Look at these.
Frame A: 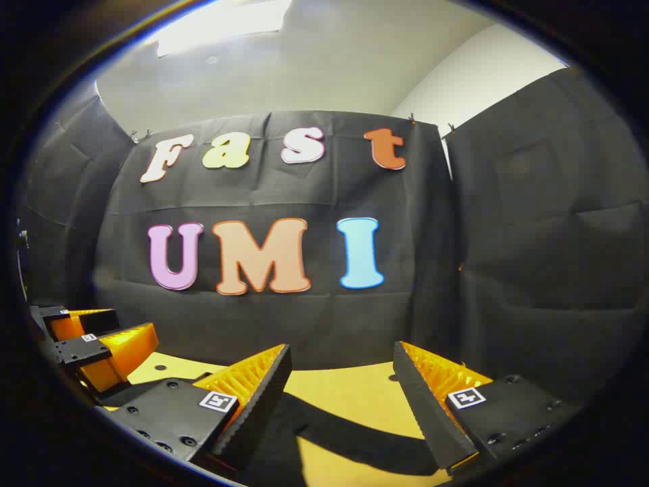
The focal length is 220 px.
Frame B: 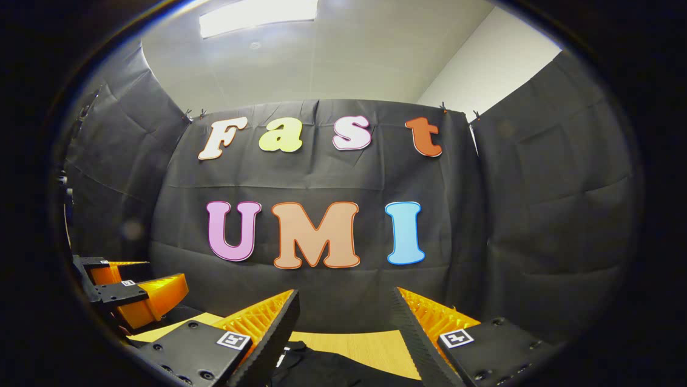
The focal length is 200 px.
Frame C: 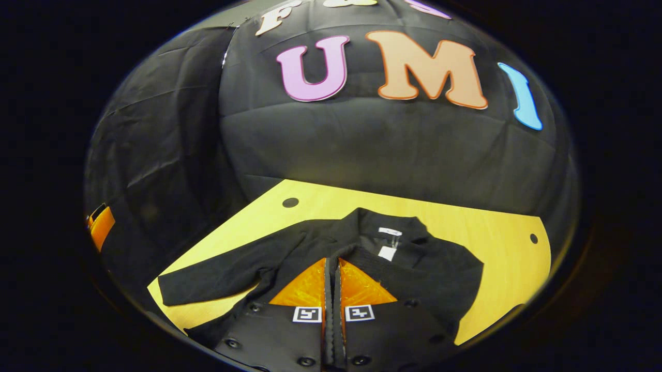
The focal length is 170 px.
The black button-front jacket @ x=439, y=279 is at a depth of 24 cm.
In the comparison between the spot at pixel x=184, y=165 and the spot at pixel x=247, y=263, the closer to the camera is the spot at pixel x=247, y=263.
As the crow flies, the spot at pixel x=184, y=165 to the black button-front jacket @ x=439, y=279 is 108 cm.
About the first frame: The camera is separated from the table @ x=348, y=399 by 48 cm.
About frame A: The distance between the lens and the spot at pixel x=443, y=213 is 95 cm.
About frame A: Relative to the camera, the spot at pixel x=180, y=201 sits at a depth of 81 cm.
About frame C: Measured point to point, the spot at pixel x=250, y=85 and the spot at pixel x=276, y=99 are 19 cm apart.
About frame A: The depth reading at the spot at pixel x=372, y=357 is 75 cm.
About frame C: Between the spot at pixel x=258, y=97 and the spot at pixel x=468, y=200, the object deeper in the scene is the spot at pixel x=258, y=97.
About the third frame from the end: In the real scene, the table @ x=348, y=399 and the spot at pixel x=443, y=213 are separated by 96 cm, point to point.
